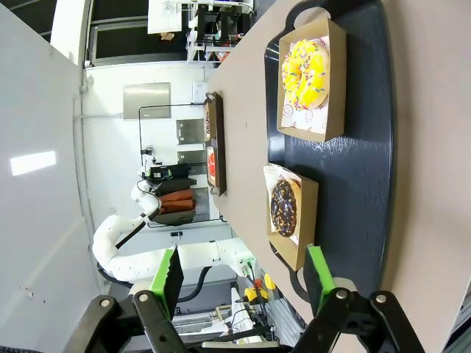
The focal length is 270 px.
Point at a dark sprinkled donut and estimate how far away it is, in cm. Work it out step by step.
Position in the image: (283, 202)
Opposite edges: (283, 178), (283, 235)
Size in the image = 235 - 178 = 57 px
Actual size ≈ 9.3 cm
Depth = focal length · actual size / size in the image = 270 · 9.3 / 57 = 44.1 cm
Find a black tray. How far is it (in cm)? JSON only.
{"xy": [350, 165], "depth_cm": 29.3}
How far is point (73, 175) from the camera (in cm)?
322.1
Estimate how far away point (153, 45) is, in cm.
372.2
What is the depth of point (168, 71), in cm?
384.0
